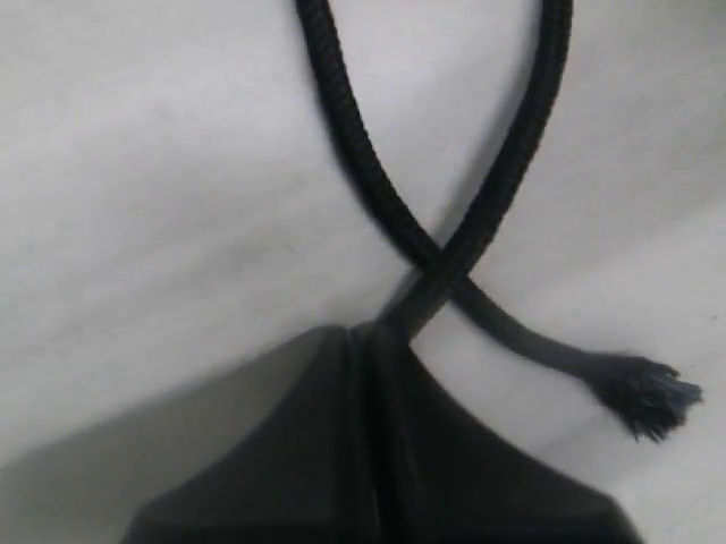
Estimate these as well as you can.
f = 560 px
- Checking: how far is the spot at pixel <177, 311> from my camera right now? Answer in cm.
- 11.5 centimeters
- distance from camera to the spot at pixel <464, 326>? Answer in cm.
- 12.8 centimeters
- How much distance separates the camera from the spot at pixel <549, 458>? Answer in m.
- 0.135 meters
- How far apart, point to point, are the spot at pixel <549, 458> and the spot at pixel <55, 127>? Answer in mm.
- 130 millimeters
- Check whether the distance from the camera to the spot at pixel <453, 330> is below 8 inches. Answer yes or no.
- yes
